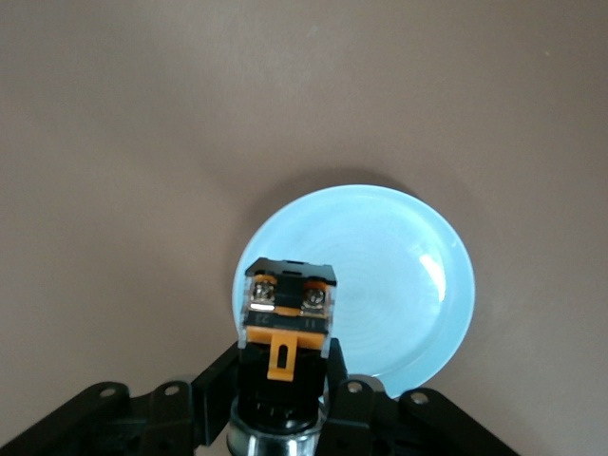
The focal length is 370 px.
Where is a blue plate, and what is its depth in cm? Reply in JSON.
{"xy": [400, 260], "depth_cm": 29.0}
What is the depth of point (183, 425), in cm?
9.3
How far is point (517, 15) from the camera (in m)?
0.253
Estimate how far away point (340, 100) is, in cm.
26.6
